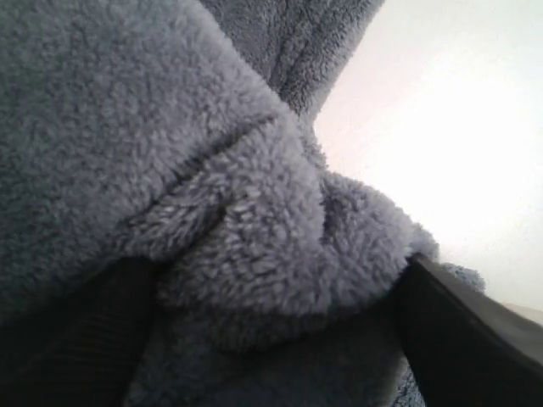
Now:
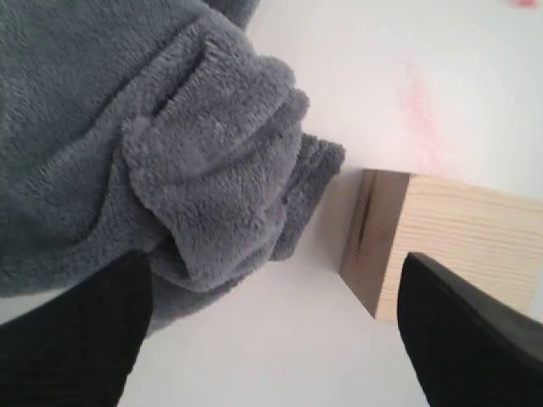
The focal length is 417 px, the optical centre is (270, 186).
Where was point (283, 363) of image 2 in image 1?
out of view
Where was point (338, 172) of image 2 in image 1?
hidden
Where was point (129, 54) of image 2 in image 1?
[143, 168]
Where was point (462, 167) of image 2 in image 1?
out of view
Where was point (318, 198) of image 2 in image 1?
hidden
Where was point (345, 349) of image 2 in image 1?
out of view
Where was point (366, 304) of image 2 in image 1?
out of view
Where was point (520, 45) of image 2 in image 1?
out of view
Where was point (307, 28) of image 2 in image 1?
[426, 80]
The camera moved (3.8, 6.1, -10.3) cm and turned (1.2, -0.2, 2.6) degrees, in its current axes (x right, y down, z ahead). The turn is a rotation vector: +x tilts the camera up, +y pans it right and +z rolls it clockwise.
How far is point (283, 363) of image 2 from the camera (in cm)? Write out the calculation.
Match in image 1: out of view, so can't triangulate
Estimated depth ≈ 29.0 cm
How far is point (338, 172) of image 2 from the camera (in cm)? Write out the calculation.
Match in image 1: hidden, so can't triangulate
Estimated depth ≈ 27.2 cm
